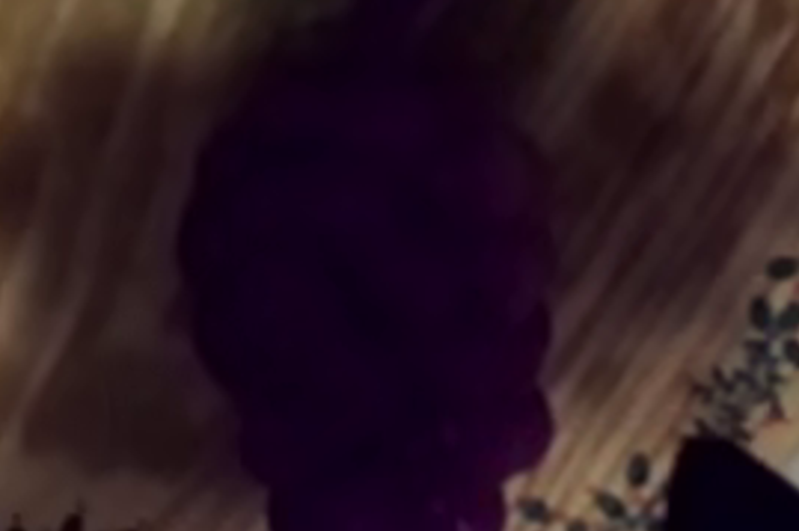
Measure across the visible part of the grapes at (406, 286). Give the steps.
True size ≈ 6.3 cm
Endpoints: (206, 370), (546, 228)
Apparent size = √((546 − 206)² + (370 − 228)²) = 368 px
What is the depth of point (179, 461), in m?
0.23
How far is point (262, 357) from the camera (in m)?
0.19
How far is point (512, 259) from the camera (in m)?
0.18
